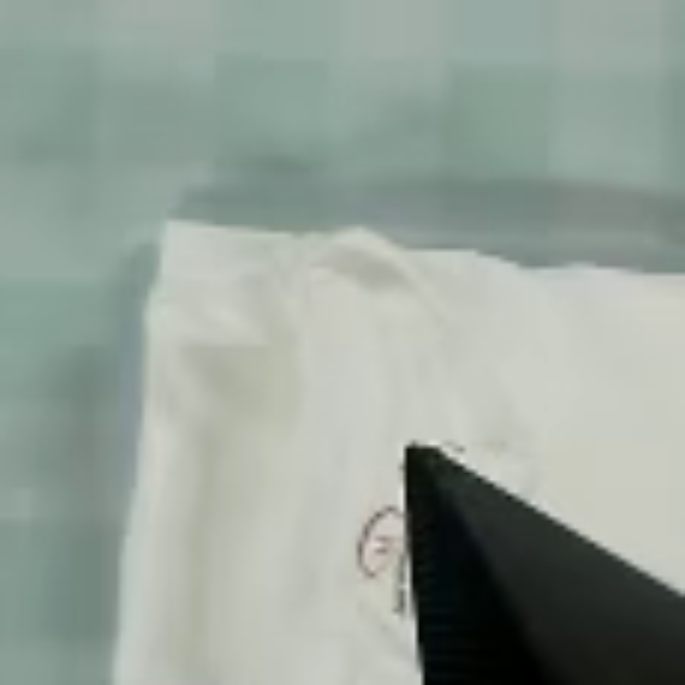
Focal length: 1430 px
depth of the point at (x=235, y=479)
(in cm) Digits only. 47
camera to the point at (x=86, y=62) distance pls
(in cm) Digits only. 47
How far back from the lens is the point at (x=592, y=318) (cm)? Digits only. 49
